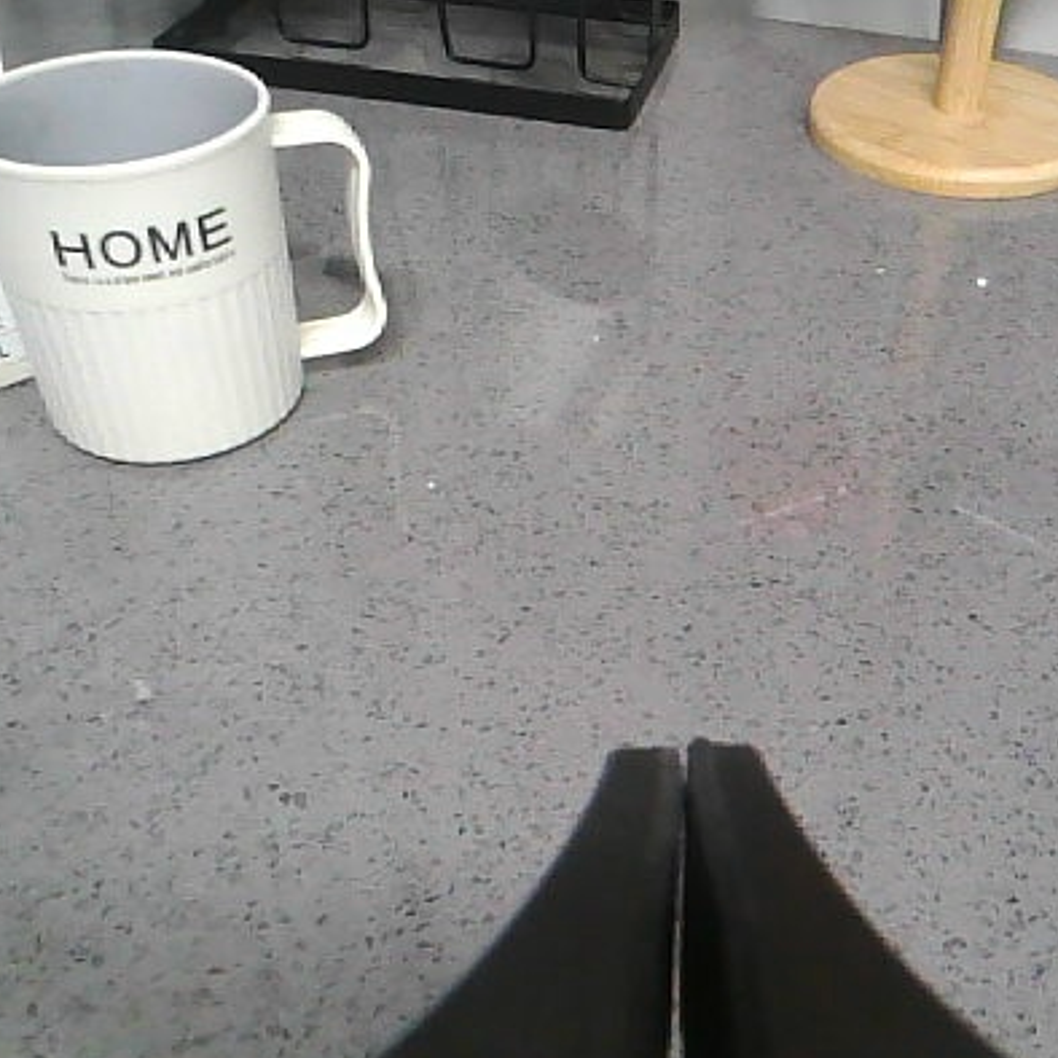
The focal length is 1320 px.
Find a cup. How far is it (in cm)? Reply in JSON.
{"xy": [159, 347], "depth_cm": 37.6}
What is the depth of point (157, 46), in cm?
62.2
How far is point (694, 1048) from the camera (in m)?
0.098
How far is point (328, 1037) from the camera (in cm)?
26.1
